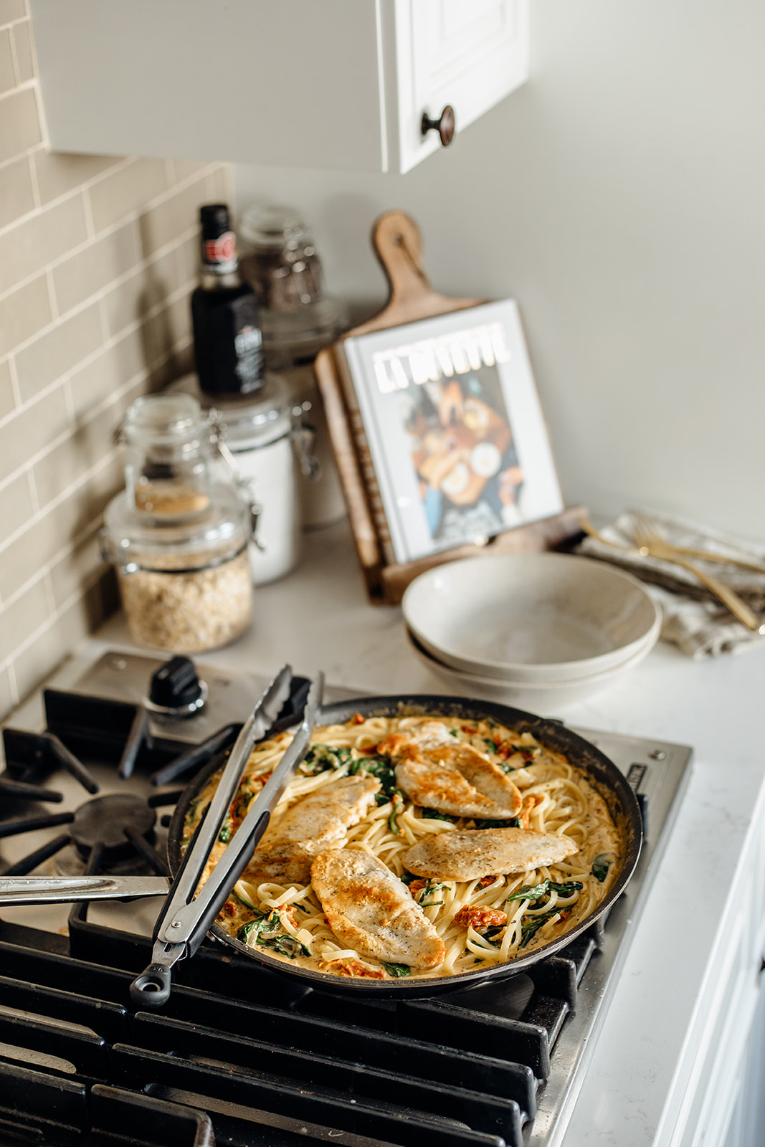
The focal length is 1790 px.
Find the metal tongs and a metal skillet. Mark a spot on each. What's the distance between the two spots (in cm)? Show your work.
Metal tongs: at (240, 849), depth ≈ 115.8 cm
Metal skillet: at (467, 711), depth ≈ 132.8 cm
Difference in the image plane ≈ 17.3 cm
Depth difference = 132.8 − 115.8 = 17.0 cm
Straight-line distance = √(difference in the image plane² + depth difference²) = √(17.3² + 17.0²) = 24.3 cm
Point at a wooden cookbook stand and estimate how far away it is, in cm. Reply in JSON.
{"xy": [353, 441], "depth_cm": 158.7}
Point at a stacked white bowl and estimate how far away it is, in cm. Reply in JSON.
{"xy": [530, 626], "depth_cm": 154.0}
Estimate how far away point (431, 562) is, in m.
1.59
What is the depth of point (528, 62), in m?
1.54
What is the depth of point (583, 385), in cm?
165.8
